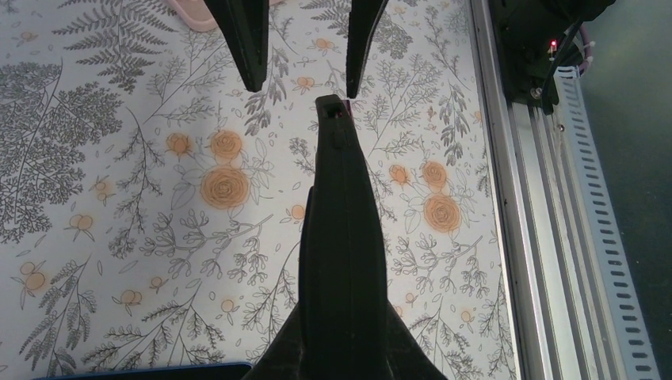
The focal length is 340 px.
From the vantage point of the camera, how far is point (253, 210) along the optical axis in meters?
0.289

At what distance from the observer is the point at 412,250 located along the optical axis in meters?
0.312

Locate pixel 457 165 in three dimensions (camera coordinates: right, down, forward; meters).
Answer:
(0.126, -0.025, 0.359)

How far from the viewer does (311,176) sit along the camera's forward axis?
1.025 feet

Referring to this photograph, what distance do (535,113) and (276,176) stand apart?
322mm

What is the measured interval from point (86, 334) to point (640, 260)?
516mm

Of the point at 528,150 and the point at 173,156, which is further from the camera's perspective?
the point at 528,150

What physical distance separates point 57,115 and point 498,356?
42.3 centimetres

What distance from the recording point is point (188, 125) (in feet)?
0.988

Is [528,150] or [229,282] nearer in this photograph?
[229,282]

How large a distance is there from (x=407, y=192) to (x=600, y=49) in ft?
1.289

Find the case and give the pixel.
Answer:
(182, 373)

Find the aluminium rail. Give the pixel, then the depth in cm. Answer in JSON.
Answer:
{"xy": [515, 197], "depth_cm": 36.1}

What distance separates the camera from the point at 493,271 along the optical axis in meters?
0.325

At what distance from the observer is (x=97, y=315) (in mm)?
236

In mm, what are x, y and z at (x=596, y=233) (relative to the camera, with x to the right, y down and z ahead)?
(279, 47, 366)

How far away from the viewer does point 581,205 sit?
37.5 centimetres

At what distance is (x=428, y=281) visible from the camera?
30.5 centimetres

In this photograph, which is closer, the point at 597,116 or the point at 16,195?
the point at 16,195
